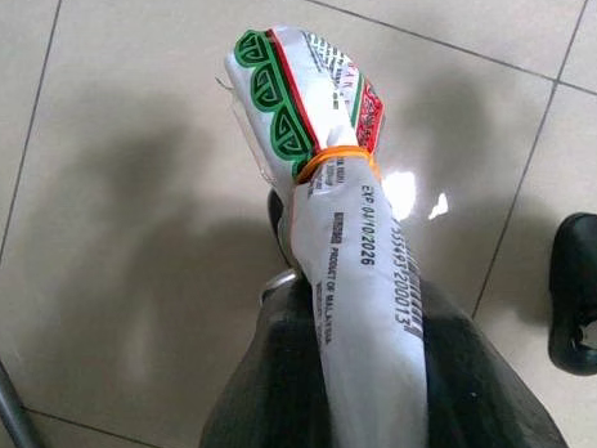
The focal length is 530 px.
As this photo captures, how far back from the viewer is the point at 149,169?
24.47 inches

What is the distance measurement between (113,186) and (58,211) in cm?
7.3

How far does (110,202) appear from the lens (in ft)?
2.047

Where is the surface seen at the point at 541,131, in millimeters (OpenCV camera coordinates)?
(290, -110, 615)

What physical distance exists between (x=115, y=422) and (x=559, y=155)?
632 millimetres

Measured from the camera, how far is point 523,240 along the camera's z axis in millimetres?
624

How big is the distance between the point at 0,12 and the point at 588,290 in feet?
2.434

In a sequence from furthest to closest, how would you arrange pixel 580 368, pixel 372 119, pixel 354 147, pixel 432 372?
pixel 580 368, pixel 372 119, pixel 354 147, pixel 432 372

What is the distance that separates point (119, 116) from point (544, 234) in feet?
1.736

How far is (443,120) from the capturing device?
2.017 feet

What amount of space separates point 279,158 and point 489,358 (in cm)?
7.2

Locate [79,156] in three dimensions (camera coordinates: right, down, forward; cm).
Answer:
(-25.8, -7.9, 61.9)

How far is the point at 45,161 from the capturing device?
24.34 inches

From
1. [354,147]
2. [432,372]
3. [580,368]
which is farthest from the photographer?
[580,368]

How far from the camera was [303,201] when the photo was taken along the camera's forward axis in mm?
93

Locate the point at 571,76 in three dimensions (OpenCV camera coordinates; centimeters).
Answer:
(32.2, -17.4, 60.7)

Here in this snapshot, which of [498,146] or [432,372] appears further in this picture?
[498,146]

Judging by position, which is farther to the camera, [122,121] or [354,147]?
[122,121]

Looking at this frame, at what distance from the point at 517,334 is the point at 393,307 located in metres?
0.637

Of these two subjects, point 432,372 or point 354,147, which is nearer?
point 432,372

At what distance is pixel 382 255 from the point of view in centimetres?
7.2

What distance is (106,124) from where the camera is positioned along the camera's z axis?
2.024 ft

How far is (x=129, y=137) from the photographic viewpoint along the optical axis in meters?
0.618
